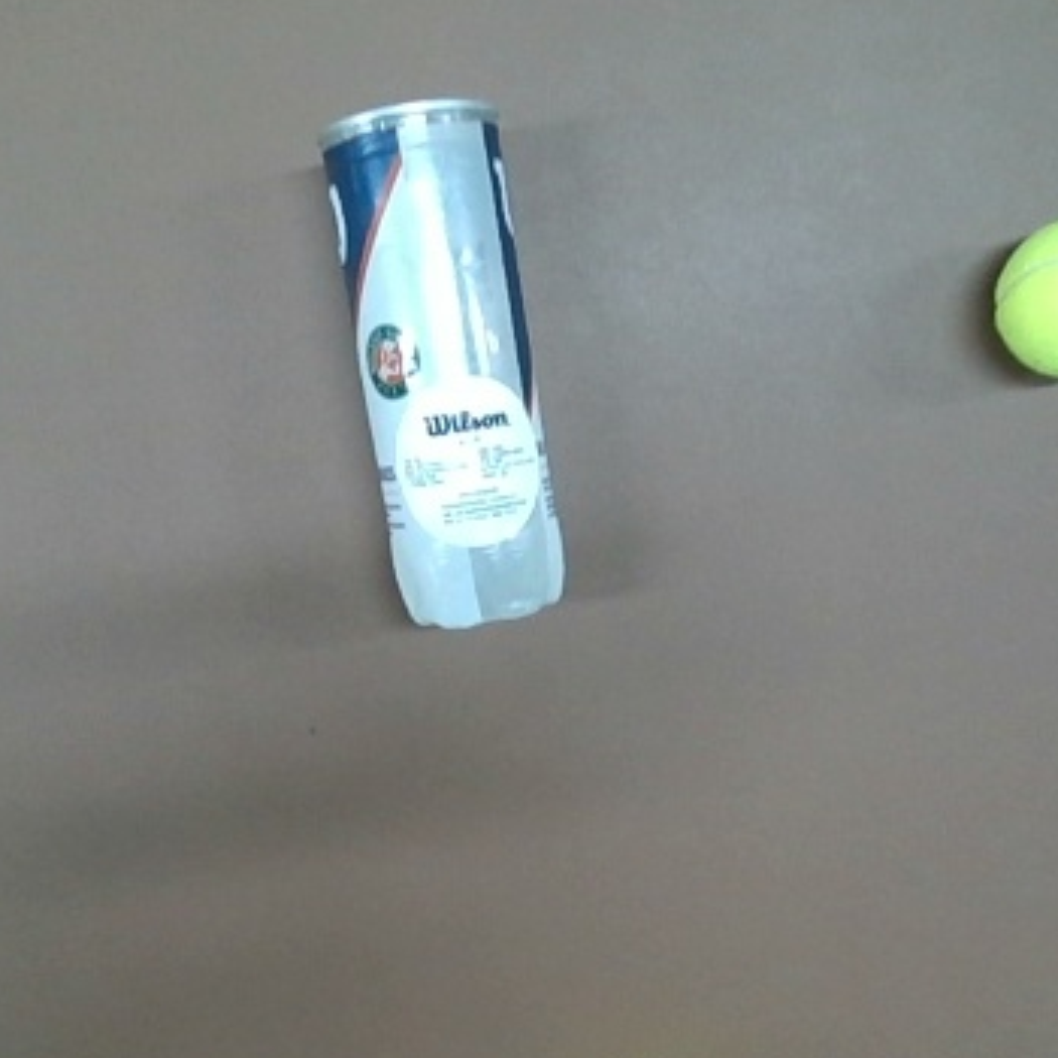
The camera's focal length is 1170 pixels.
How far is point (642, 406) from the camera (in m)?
0.55
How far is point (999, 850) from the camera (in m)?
0.59
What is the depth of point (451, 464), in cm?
48.3
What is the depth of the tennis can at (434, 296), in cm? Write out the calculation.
Real span ≈ 20.8 cm
Edge pixels: (404, 103), (486, 620)
Span in the image = √((486 - 404)² + (620 - 103)²) = 523 px
Distance = focal length × real span / span in the image = 1170 × 20.8 / 523 = 46.5 cm
